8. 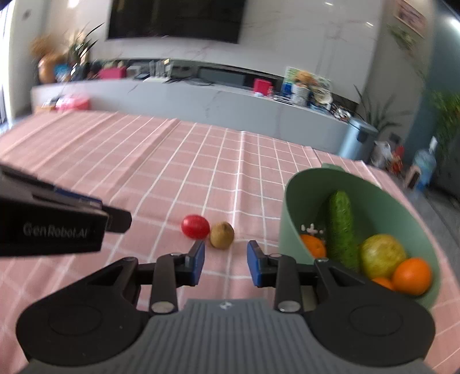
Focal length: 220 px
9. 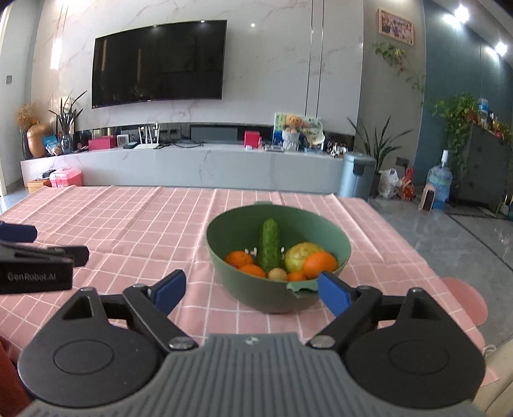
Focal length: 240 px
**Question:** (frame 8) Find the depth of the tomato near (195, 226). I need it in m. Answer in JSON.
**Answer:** {"answer_m": 0.214}

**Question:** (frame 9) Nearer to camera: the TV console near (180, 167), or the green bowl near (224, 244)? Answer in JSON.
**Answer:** {"answer": "green bowl"}

